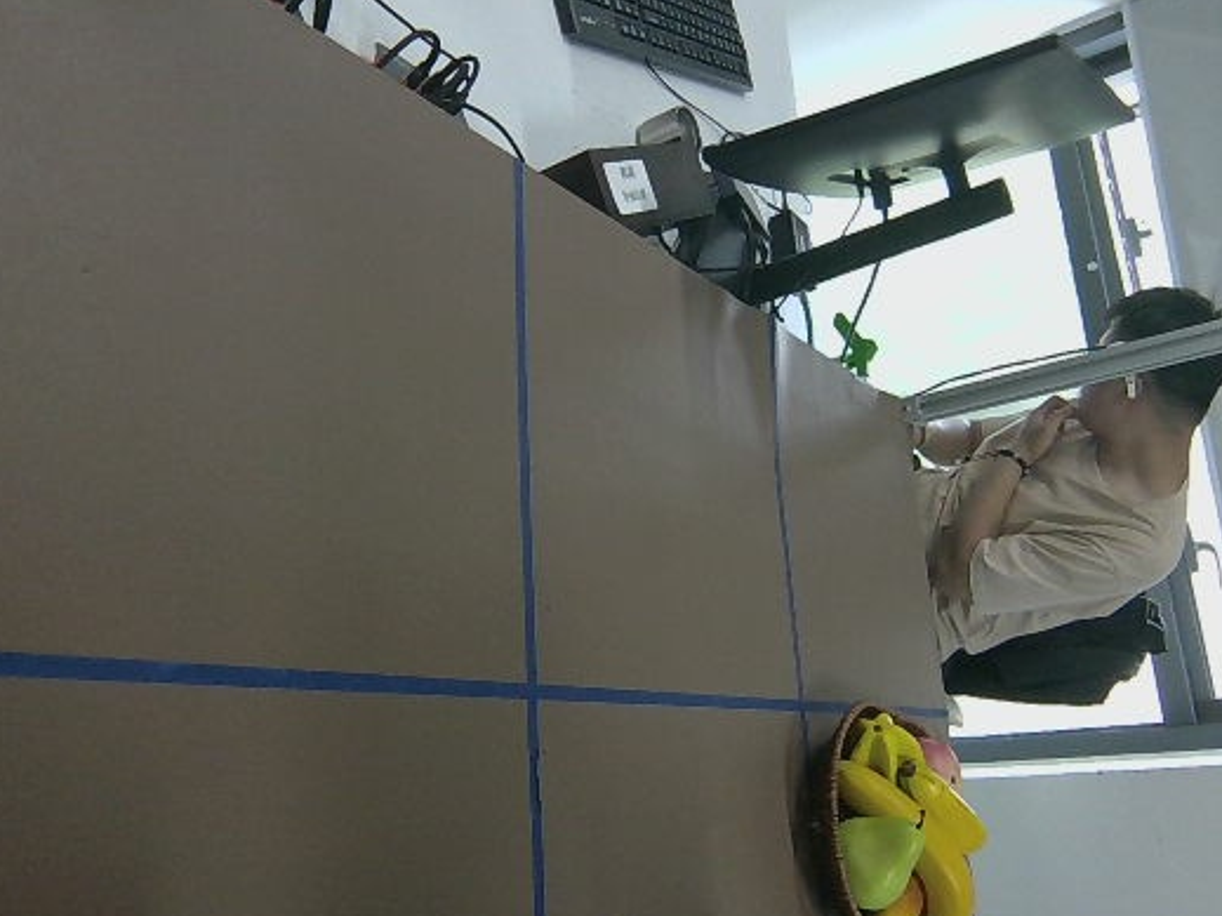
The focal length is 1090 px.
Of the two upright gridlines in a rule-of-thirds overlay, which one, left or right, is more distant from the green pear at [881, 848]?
left

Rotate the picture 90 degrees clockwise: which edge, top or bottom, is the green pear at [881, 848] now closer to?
bottom

